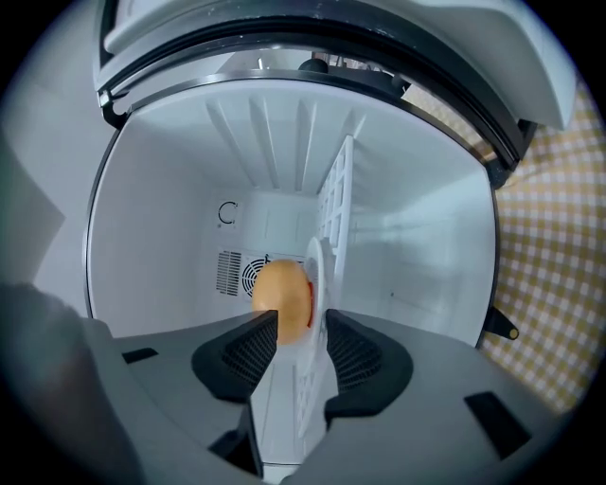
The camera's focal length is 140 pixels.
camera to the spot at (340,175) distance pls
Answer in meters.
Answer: 0.127 m
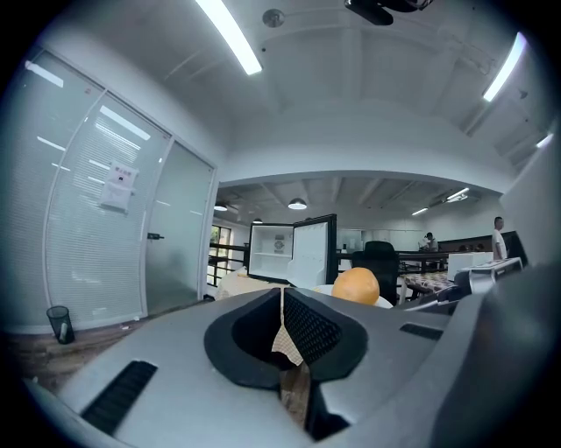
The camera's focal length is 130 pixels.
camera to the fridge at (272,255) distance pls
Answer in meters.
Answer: 1.144 m
